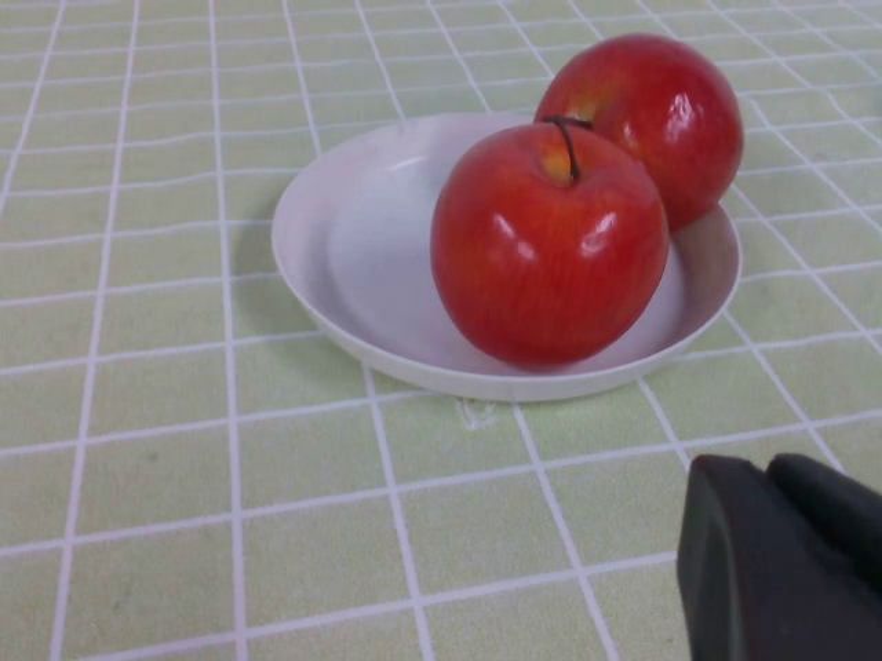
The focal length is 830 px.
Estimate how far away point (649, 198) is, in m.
0.267
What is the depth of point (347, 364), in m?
0.306
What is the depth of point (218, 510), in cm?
25.8
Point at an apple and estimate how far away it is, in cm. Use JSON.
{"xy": [648, 90], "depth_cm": 30.5}
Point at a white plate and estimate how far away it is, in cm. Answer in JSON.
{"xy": [353, 216], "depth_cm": 36.8}
